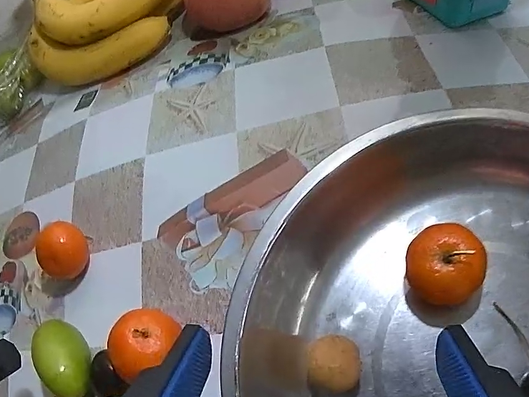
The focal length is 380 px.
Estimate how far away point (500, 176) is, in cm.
18.7
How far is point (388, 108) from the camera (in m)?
0.222
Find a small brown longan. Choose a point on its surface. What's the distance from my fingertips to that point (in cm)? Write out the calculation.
Where the fingertips would meet: at (323, 336), depth ~ 12.9 cm
Small brown longan: at (334, 355), depth ~ 15.3 cm
Forward = object depth - fingertip depth = 15.3 - 12.9 = 2.4 cm
Right of the fingertips ~ 0.5 cm
Down from the fingertips ~ 1.5 cm
Total distance = sqrt(forward**2 + right**2 + down**2) = sqrt(2.4**2 + 0.5**2 + 1.5**2) = 2.9 cm
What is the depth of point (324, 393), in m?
0.166
